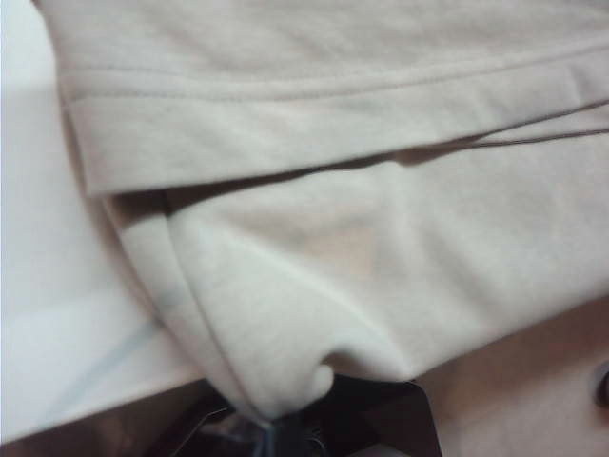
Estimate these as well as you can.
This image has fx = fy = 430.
Prompt: Find a stitched hem. Give the pixel, then the depth in mm.
Response: column 286, row 134, 114 millimetres

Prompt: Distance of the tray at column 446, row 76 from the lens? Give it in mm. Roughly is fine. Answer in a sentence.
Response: I don't see the tray anywhere in the frame.

